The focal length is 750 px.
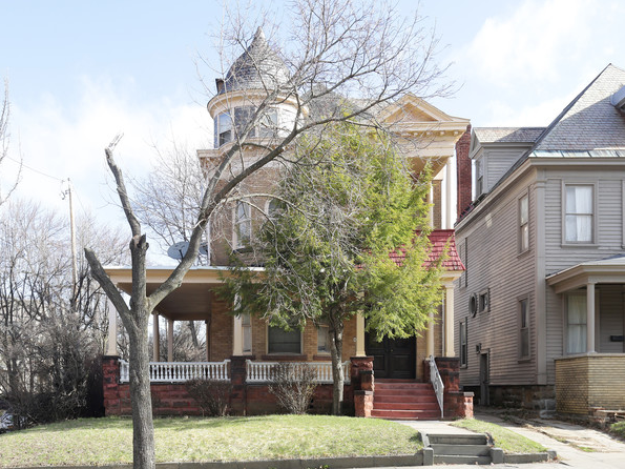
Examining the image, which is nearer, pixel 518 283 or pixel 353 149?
pixel 353 149

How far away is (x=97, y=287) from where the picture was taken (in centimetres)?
3553

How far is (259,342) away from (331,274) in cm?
538

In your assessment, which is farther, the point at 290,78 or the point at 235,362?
the point at 235,362

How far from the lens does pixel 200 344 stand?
158 feet

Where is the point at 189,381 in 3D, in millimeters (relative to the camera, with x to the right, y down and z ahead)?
(-3043, 3628, 18627)

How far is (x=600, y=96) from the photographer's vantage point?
24.3 metres

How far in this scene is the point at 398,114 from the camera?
65.1 ft

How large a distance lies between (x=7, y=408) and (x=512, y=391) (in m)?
14.7

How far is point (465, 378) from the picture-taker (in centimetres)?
2984

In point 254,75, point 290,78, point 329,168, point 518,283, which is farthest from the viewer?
point 518,283

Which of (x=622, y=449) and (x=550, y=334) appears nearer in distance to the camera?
(x=622, y=449)

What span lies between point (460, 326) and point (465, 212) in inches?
188

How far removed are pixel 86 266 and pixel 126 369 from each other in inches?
640

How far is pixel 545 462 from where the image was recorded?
13.0 metres

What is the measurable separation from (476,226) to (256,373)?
12917mm

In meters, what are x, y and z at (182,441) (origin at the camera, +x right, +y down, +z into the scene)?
(-2.38, 3.77, 13.73)

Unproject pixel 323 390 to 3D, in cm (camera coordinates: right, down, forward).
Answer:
(26, 392, 1896)

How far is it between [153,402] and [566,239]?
39.7 ft

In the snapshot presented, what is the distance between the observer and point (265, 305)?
17865 mm

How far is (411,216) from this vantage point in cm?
1804

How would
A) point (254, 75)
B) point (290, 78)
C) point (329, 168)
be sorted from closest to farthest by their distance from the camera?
point (290, 78) < point (329, 168) < point (254, 75)

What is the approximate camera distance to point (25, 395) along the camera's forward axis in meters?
18.2
